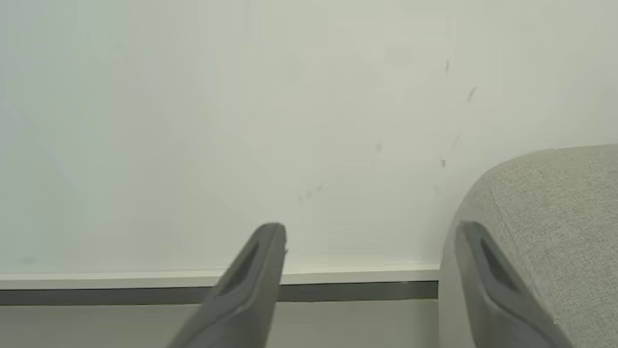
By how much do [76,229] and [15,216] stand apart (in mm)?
94

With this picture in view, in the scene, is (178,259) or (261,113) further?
(178,259)

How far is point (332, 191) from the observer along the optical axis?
0.620m

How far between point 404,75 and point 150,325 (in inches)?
22.00

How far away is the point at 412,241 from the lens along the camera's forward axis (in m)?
0.634

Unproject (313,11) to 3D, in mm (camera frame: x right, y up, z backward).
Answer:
(9, 185, -523)

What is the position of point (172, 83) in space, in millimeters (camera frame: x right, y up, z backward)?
(-167, 112, -594)

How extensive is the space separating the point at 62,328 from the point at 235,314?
808 millimetres

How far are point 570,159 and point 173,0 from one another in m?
0.465

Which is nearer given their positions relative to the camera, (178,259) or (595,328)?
(595,328)

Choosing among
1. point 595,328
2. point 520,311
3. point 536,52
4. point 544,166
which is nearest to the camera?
point 520,311

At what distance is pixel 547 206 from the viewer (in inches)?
12.52

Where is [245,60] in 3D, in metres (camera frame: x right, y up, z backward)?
(-0.073, 0.136, -0.562)

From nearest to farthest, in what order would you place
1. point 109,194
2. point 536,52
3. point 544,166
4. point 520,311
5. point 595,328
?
1. point 520,311
2. point 595,328
3. point 544,166
4. point 536,52
5. point 109,194

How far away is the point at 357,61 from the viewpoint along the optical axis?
1.759 ft

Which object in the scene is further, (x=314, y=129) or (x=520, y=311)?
(x=314, y=129)

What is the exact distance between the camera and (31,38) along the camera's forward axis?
60.2 centimetres

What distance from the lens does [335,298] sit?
2.297ft

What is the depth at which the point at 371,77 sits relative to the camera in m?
0.541

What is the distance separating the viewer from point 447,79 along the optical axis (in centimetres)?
52.4

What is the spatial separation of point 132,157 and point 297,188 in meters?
0.230

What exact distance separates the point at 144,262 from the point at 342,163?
0.373 metres

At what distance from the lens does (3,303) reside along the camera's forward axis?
821mm
